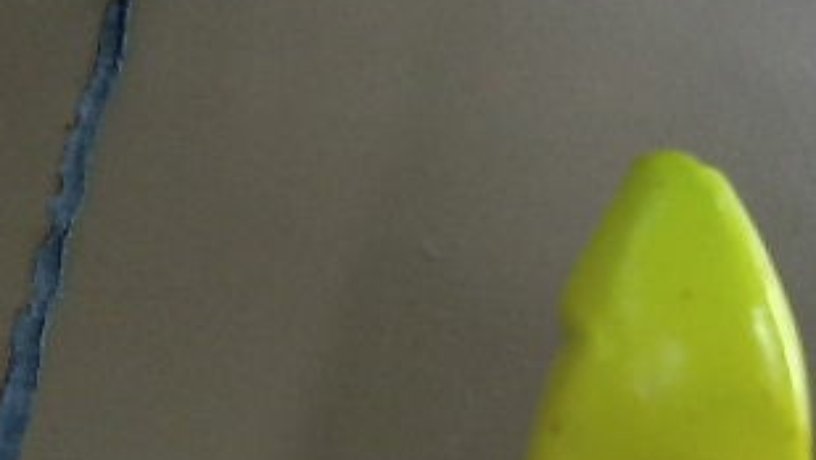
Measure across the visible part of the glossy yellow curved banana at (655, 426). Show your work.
Actual span ≈ 3.3 cm
Opposite edges: (540, 413), (808, 445)
Span in the image = √((808 - 540)² + (445 - 413)²) = 270 px
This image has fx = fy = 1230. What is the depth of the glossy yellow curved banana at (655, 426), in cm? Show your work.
Distance = focal length × actual span / span in the image = 1230 × 3.3 / 270 = 15.0 cm
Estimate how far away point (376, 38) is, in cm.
34.2
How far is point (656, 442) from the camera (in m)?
0.139
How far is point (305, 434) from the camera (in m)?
0.345
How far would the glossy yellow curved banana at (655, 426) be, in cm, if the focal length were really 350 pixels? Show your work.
Distance = focal length × actual span / span in the image = 350 × 3.3 / 270 = 4.3 cm
